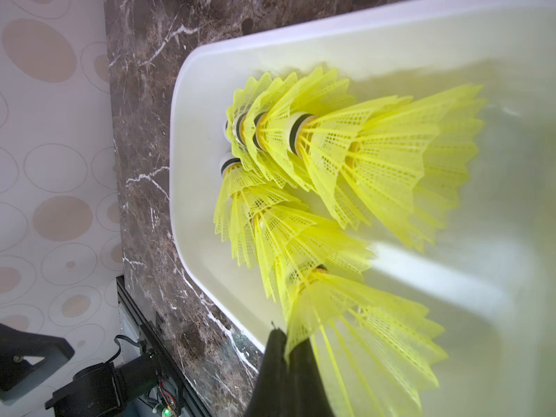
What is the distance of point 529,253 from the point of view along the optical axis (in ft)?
0.331

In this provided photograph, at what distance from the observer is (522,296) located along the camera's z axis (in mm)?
103

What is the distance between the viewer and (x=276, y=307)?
0.163 meters

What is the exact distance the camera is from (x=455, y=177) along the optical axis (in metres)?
0.116

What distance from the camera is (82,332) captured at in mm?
667

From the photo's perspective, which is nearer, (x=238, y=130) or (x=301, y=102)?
(x=301, y=102)

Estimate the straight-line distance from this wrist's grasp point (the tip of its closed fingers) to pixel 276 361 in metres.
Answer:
0.022

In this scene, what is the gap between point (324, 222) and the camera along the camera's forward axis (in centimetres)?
14.1

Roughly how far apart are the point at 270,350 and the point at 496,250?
11.7cm

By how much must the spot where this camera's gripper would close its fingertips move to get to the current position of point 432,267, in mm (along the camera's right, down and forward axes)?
(84, -19, 35)

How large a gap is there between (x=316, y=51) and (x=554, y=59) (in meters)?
0.081

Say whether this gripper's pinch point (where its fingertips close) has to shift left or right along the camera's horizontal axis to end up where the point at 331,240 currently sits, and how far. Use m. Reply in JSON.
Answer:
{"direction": "right", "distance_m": 0.026}

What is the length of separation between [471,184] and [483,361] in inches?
3.30

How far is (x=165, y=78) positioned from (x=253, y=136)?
0.920 feet

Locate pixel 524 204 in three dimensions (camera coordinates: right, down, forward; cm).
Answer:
(11.2, -0.2, 10.1)

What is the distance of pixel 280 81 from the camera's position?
137 mm

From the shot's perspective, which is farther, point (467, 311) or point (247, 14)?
point (247, 14)

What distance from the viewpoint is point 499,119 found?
10.2 centimetres

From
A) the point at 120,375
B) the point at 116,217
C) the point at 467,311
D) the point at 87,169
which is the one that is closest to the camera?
the point at 467,311

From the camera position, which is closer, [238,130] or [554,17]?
[554,17]

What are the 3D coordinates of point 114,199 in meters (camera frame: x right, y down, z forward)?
(-0.440, -0.022, 0.650)

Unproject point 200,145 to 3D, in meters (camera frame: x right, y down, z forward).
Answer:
(-0.068, -0.052, 0.211)

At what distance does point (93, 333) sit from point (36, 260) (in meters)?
0.249

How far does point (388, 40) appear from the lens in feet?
0.274

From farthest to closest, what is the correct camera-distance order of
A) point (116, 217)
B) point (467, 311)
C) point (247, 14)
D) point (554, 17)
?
point (116, 217) → point (247, 14) → point (467, 311) → point (554, 17)

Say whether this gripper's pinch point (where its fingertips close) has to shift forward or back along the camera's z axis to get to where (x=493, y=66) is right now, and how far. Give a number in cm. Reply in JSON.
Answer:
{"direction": "back", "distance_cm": 1.7}

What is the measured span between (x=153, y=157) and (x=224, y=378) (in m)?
0.338
